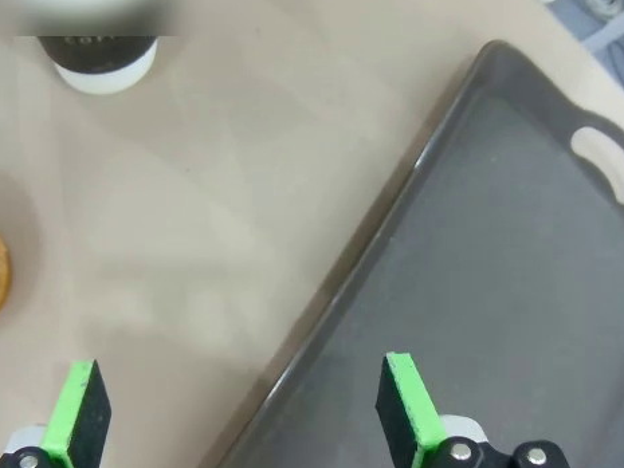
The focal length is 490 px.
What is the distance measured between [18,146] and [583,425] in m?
0.421

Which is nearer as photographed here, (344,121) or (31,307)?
(31,307)

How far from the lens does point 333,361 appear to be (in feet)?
0.854

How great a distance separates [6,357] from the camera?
8.39 inches

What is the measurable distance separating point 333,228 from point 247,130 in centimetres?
7.3

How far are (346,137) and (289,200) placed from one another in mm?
53

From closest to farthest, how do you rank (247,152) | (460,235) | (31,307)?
(31,307), (247,152), (460,235)

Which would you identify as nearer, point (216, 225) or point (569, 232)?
point (216, 225)

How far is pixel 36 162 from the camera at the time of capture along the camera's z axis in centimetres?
23.0

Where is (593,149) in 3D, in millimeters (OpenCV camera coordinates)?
(226, -66, 340)

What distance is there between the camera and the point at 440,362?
0.916 feet

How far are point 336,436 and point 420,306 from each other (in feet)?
0.293

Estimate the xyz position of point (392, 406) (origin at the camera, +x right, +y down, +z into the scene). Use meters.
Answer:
(0.021, 0.044, 0.117)

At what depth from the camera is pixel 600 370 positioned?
1.050 feet

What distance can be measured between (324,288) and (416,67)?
159 mm

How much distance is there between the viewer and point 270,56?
27.7 centimetres

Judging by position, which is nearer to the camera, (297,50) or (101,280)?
(101,280)

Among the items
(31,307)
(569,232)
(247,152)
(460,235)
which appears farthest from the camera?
(569,232)

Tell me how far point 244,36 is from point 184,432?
0.228 m

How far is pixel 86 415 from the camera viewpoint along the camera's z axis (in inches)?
4.01

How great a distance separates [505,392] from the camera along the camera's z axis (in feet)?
0.954

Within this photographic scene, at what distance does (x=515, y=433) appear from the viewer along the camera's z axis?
29.0 cm

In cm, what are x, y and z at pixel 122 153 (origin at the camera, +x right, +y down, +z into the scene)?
(-10.1, -4.3, 24.5)
